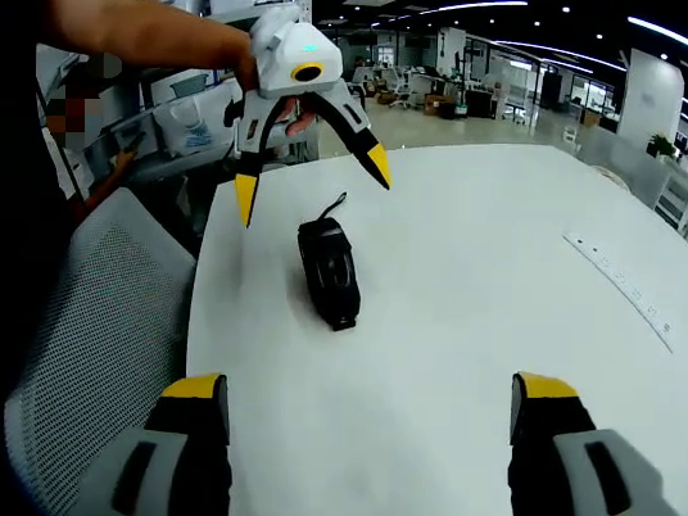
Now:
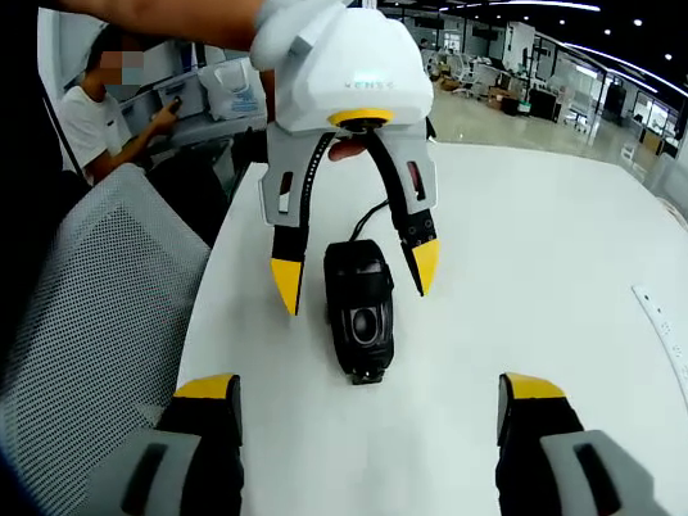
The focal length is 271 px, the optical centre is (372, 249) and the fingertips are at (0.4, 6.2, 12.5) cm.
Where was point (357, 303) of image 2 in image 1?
[325, 255]
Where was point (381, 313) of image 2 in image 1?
[345, 263]
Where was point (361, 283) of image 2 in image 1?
[326, 241]
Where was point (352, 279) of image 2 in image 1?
[318, 239]
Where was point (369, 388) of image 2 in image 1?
[346, 331]
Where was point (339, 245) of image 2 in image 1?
[308, 224]
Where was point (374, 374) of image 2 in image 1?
[349, 318]
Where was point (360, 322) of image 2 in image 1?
[330, 263]
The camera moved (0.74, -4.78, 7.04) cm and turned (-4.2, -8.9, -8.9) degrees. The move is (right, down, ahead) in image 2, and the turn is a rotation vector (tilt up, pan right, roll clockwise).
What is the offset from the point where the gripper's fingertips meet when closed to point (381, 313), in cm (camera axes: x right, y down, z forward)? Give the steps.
Same point in image 1: (345, 263)
Lens distortion: small
Without the rotation = (345, 263) rotated by (4.2, 8.9, 8.9) degrees = (387, 242)
Shift in y = 242 − 313 = -71 px
Pixels from centre = 242 − 249 = -7 px
Depth = (focal length × move down − pixels from centre × move ahead) ÷ shift = (271 × (-4.78) − (-7) × 7.04) ÷ (-71) = (-1295.38 − (-49.28)) ÷ (-71) = -1246.1 ÷ (-71) = 17.6 cm
Right of the camera = (x − centre x) × depth ÷ focal length = (381 − 372) × 17.6 ÷ 271 = 0.6 cm
Down from the camera = (y − centre y) × depth ÷ focal length = (313 − 249) × 17.6 ÷ 271 = 4.2 cm
From the fingertips = (right, down, depth) − fingertips = (0.6, 4.2, 17.6) − (0.4, 6.2, 12.5) = (0.2, -2.0, 5.1) cm
Would closing now pinch that exact spot? no
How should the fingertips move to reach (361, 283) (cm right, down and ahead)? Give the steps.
Same point in image 1: (326, 241)
Lens distortion: small
Without the rotation = (326, 241) rotated by (4.2, 8.9, 8.9) degrees = (372, 218)
Shift in y = 218 − 283 = -65 px
Pixels from centre = 218 − 249 = -31 px
Depth = (focal length × move down − pixels from centre × move ahead) ÷ shift = (271 × (-4.78) − (-31) × 7.04) ÷ (-65) = (-1295.38 − (-218.24)) ÷ (-65) = -1077.14 ÷ (-65) = 16.6 cm
Right of the camera = (x − centre x) × depth ÷ focal length = (361 − 372) × 16.6 ÷ 271 = -0.7 cm
Down from the camera = (y − centre y) × depth ÷ focal length = (283 − 249) × 16.6 ÷ 271 = 2.1 cm
From the fingertips = (right, down, depth) − fingertips = (-0.7, 2.1, 16.6) − (0.4, 6.2, 12.5) = (-1.1, -4.1, 4.1) cm
Would closing now pinch that exact spot? no
